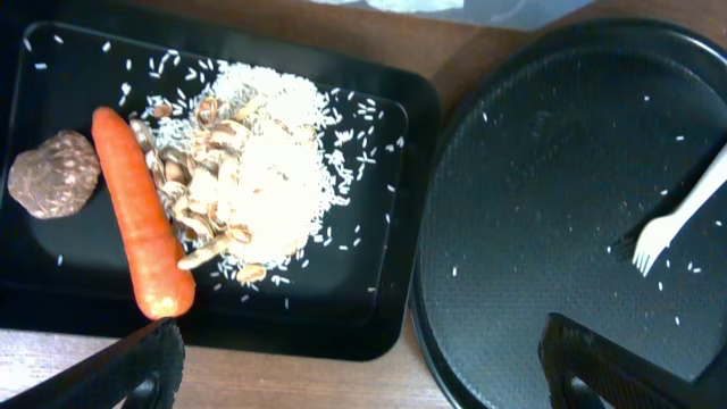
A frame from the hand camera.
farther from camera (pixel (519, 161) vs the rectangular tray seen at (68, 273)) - Pixel (519, 161)
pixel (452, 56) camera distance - 0.28 meters
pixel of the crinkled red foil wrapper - No crinkled red foil wrapper in view
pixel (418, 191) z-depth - 0.25 meters
